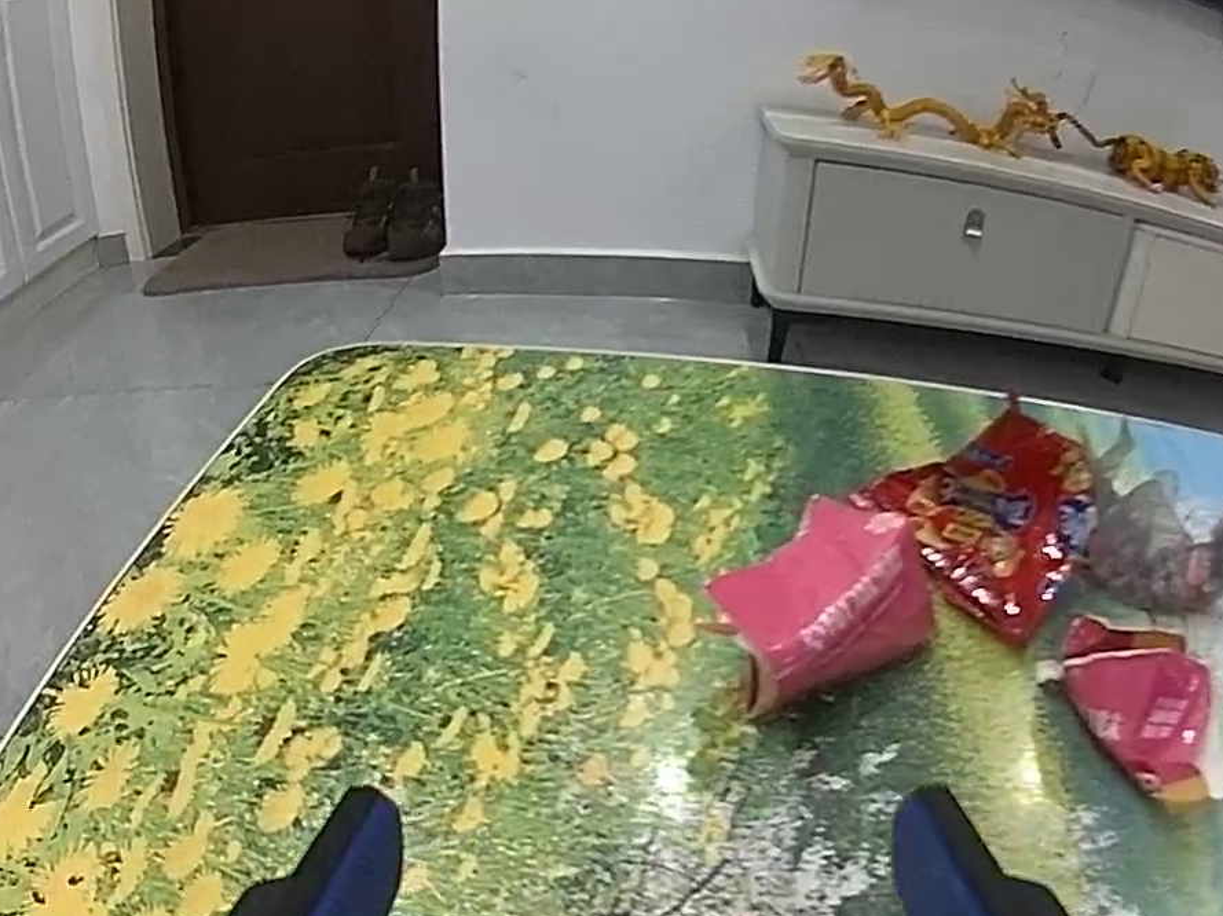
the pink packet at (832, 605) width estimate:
4.2 centimeters
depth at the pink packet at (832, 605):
21.2 centimeters
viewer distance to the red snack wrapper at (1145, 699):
20.2 centimeters
